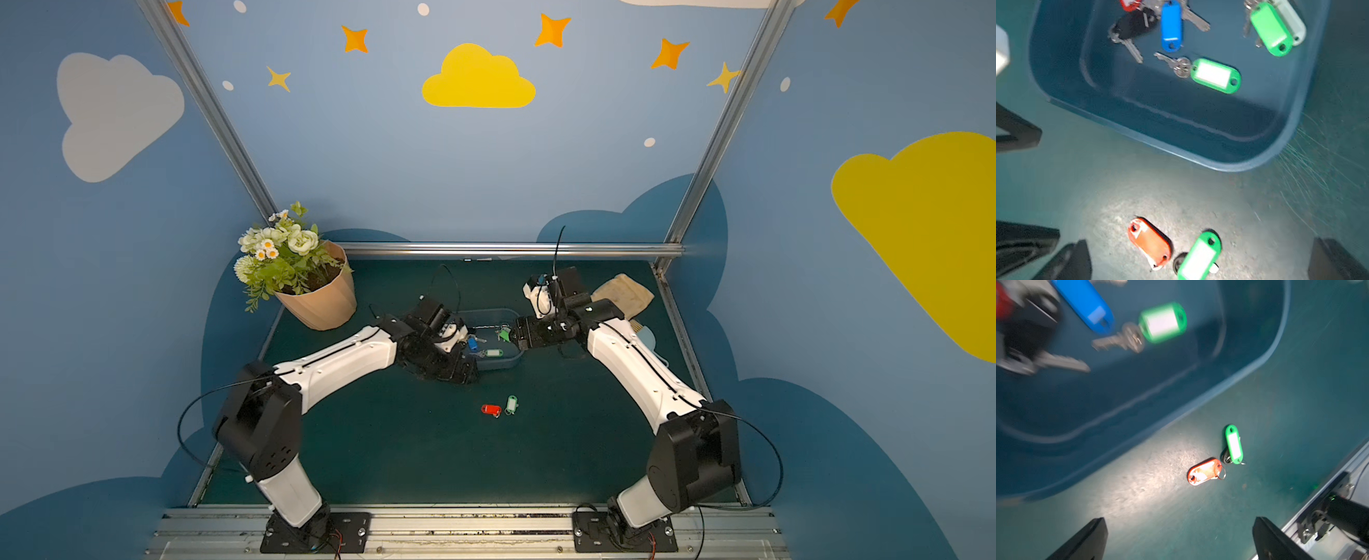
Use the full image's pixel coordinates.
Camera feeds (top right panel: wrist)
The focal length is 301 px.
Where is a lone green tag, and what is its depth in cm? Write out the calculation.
Location: (1214, 76)
Opposite edges: (1191, 67), (1240, 84)
Span in the image = √((1240 − 1191)² + (84 − 67)²) = 52 px
True span ≈ 4.8 cm
Depth = focal length × true span / span in the image = 301 × 4.8 / 52 = 27.8 cm
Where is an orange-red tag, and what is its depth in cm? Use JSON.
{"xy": [1149, 242], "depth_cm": 28.4}
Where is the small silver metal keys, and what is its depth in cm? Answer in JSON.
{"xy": [1197, 21], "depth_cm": 29.5}
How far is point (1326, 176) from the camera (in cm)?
24.4
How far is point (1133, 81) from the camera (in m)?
0.31
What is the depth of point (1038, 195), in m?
0.34
